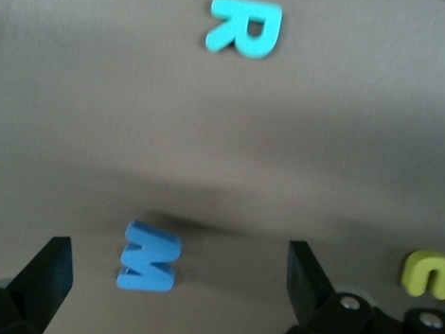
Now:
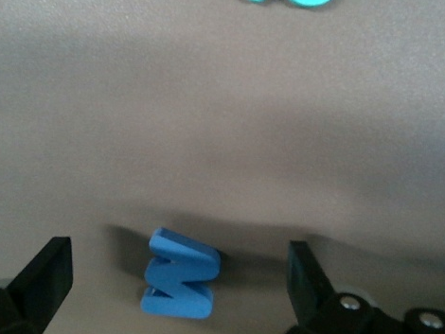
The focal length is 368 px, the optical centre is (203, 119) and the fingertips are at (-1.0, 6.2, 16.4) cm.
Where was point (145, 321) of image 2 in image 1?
[119, 294]
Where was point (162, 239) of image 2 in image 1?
[136, 230]
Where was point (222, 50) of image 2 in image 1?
[186, 84]
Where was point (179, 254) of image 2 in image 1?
[149, 241]
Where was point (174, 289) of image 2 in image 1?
[144, 268]
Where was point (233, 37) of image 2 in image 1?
[196, 74]
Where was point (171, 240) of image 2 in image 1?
[143, 231]
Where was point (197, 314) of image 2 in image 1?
[161, 288]
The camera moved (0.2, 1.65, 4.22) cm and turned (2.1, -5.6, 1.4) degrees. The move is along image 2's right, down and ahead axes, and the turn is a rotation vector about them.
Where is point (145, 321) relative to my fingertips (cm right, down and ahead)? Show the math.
Match in image 1: (119, 294)
Lens distortion: small, but the point shifts too little to triangulate reliably
Depth ≈ 17.2 cm
Right of the camera = (x − centre x) × depth ÷ focal length = (145 − 203) × 17.2 ÷ 368 = -2.7 cm
Down from the camera = (y − centre y) × depth ÷ focal length = (321 − 119) × 17.2 ÷ 368 = 9.4 cm
From the fingertips = (right, down, depth) − fingertips = (-2.7, 9.4, 17.2) − (-1.0, 6.2, 16.4) = (-1.7, 3.2, 0.8) cm
If I closed now, would that point be between the fingertips? no
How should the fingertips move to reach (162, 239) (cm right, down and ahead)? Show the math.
Match in image 1: (136, 230)
Lens distortion: small
With the camera's turn undone = (136, 230) rotated by (-2.1, 5.6, -1.4) degrees = (175, 245)
Shift in x = 175 − 162 = 13 px
Pixels from centre = 175 − 203 = -28 px
Depth = (focal length × move right − pixels from centre × move ahead) ÷ shift = (368 × 0.2 − (-28) × 4.22) ÷ 13 = (73.6 − (-118.16)) ÷ 13 = 191.76 ÷ 13 = 14.8 cm
Right of the camera = (x − centre x) × depth ÷ focal length = (162 − 203) × 14.8 ÷ 368 = -1.6 cm
Down from the camera = (y − centre y) × depth ÷ focal length = (239 − 119) × 14.8 ÷ 368 = 4.8 cm
From the fingertips = (right, down, depth) − fingertips = (-1.6, 4.8, 14.8) − (-1.0, 6.2, 16.4) = (-0.6, -1.4, -1.6) cm
If I closed now, would that point be between the fingertips? maybe
